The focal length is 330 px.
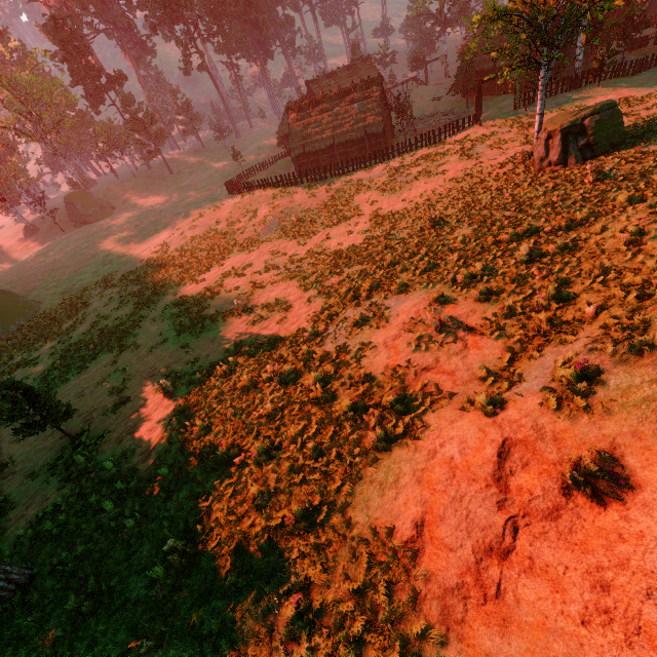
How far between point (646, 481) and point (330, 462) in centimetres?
506

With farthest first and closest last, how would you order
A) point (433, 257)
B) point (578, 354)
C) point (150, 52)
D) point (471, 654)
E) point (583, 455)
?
point (150, 52)
point (433, 257)
point (578, 354)
point (583, 455)
point (471, 654)

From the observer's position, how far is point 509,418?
18.6 ft

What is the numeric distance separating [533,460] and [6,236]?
294 ft

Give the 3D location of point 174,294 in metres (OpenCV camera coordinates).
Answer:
(-11.22, -2.50, 23.86)

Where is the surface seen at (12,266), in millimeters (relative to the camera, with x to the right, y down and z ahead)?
(-46696, -9187, 48594)

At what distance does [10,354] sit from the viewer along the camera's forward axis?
25391 mm

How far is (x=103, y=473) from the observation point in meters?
10.6

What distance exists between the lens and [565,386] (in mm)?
5160

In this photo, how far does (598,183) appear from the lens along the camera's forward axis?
43.3 feet

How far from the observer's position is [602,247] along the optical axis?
8.98 m

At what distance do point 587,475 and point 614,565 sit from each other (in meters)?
1.02

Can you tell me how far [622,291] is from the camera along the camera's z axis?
6488 mm

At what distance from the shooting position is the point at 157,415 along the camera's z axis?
12.7 m

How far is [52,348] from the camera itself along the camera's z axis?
22812mm

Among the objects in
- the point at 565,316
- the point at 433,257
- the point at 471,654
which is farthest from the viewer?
the point at 433,257

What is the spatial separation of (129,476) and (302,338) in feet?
23.8

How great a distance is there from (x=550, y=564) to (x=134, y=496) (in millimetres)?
10086

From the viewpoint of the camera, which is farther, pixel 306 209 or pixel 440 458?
pixel 306 209

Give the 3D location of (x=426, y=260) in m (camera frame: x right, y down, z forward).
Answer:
(3.81, -2.65, 12.75)

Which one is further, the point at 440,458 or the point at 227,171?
the point at 227,171

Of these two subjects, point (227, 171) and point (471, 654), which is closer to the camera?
point (471, 654)

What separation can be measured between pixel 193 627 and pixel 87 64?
257 feet
